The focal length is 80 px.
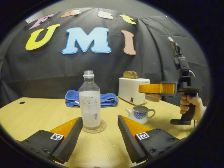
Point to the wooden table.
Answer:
(25, 116)

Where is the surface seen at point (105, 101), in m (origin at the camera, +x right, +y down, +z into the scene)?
(-0.037, 0.109, 0.405)

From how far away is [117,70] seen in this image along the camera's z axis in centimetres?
57.5

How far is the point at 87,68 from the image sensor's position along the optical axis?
49.7 centimetres

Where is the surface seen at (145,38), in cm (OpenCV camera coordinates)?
(33.9, -48.3, 52.5)

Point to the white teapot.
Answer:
(141, 113)

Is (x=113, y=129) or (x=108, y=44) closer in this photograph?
(x=113, y=129)

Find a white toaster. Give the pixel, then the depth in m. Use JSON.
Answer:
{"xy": [132, 90], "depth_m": 0.428}

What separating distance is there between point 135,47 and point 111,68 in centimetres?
31.9

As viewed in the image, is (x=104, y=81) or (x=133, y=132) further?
(x=104, y=81)

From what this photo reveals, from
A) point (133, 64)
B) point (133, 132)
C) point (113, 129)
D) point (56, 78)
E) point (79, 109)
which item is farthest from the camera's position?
point (133, 64)

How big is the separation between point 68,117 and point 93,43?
573 millimetres

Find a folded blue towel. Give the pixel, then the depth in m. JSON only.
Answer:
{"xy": [108, 100], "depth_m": 0.410}

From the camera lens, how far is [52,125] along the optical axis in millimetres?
170

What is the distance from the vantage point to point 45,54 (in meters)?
0.360

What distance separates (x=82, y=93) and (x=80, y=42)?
486 millimetres

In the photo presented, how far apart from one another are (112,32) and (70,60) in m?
0.455

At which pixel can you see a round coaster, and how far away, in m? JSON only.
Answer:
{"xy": [95, 128], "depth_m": 0.203}

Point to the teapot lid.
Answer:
[153, 97]

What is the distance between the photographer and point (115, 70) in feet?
1.871

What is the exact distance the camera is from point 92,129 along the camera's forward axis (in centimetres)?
20.0

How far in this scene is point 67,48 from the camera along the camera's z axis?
0.418 metres

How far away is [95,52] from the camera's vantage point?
49.4cm
